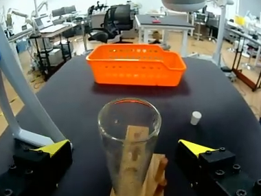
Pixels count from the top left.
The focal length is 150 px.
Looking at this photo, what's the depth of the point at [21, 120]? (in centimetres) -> 31.4 centimetres
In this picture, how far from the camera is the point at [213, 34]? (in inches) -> 153.2 inches
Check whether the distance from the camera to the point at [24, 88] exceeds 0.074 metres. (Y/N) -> Y
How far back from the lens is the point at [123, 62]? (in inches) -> 15.3 inches
